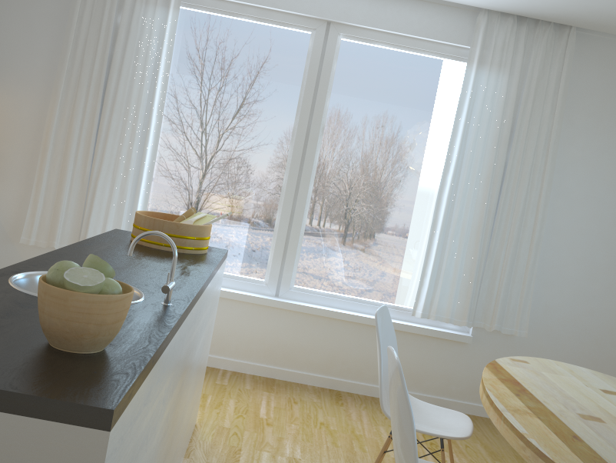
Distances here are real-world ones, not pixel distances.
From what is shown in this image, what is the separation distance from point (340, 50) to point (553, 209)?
1815 millimetres

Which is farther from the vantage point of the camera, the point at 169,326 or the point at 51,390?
the point at 169,326

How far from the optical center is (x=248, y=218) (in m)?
4.70

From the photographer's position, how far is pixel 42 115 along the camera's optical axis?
14.8ft

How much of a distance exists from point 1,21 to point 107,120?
97 cm

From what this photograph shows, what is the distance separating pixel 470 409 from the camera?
4.77m

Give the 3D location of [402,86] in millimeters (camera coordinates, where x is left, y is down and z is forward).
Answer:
(-646, -995, 4652)

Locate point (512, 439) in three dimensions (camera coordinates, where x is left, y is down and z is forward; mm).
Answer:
(-681, 691, 2302)

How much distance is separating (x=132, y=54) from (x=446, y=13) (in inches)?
83.0

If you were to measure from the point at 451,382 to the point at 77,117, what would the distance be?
3100mm

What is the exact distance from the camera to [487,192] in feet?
14.9

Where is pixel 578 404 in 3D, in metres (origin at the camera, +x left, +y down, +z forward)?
(-1.07, 0.68, 2.74)

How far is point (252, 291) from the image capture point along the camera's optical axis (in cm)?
471

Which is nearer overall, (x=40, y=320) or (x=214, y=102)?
(x=40, y=320)

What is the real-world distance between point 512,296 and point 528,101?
1313 millimetres

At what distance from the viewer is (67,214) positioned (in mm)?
4469

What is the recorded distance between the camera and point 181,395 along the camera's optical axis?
97.8 inches

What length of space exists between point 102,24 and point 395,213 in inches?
91.8

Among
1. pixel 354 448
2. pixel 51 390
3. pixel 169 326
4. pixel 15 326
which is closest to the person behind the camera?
pixel 51 390

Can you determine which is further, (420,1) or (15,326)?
(420,1)

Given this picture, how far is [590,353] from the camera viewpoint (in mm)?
4771

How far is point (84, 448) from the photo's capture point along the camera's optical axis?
3.96ft

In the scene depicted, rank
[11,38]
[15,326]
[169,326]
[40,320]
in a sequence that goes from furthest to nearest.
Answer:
1. [11,38]
2. [169,326]
3. [15,326]
4. [40,320]
